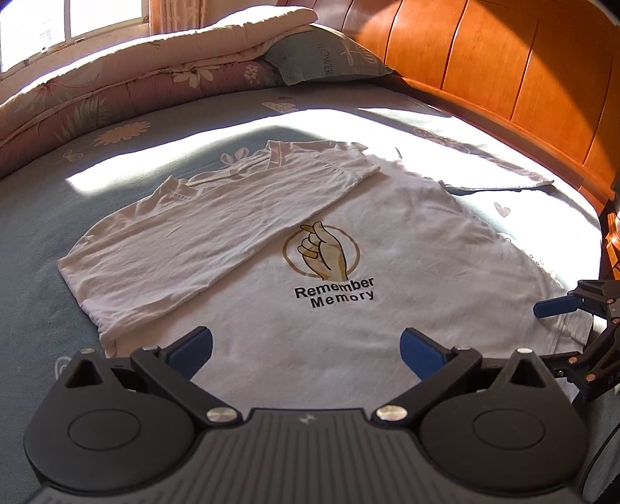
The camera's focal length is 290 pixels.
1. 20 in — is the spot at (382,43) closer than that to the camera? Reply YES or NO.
NO
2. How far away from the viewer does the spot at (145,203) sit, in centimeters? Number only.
33.3
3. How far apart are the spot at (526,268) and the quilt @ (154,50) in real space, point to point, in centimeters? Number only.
95.8
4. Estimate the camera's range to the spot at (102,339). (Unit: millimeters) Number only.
186
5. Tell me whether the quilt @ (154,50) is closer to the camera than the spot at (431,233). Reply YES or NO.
NO
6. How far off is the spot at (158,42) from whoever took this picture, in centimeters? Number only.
54.8
